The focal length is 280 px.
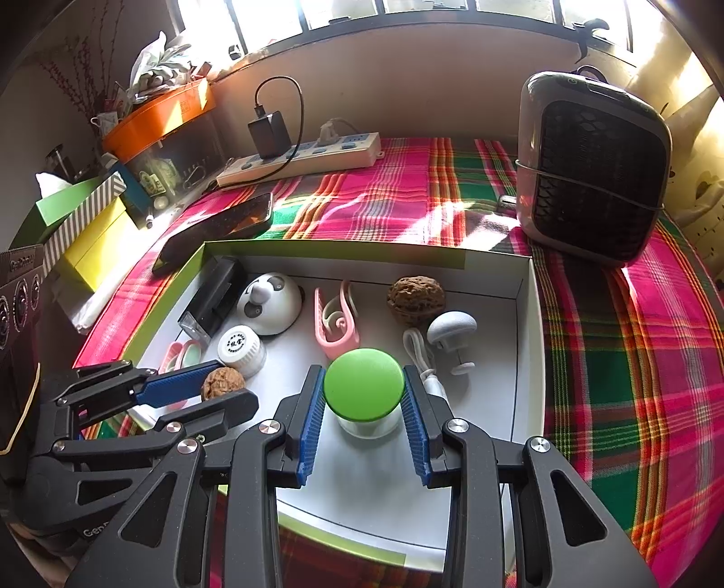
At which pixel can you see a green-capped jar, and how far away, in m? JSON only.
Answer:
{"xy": [364, 389], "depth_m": 0.106}

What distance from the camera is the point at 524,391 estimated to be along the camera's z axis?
4.19 inches

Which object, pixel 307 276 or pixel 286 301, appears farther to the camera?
pixel 307 276

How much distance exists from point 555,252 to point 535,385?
129 mm

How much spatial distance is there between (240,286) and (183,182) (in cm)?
41.8

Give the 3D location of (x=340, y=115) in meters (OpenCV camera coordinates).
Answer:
(-0.034, -0.328, 0.405)

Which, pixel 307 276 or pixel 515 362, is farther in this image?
pixel 307 276

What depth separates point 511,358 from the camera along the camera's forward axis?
13.0cm

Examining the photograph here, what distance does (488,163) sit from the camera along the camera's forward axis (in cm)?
28.1

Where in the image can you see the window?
(407, 8)

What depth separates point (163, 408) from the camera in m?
0.141

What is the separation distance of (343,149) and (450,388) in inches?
11.83

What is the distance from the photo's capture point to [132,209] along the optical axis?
423mm

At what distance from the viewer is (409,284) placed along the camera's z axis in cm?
13.8

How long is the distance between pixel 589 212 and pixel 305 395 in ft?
0.644

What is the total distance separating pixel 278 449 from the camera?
73mm

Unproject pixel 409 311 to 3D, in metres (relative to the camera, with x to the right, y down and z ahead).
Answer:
(0.025, 0.004, 0.138)

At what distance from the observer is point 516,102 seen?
0.286 meters

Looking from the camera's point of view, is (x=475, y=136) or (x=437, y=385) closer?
(x=437, y=385)
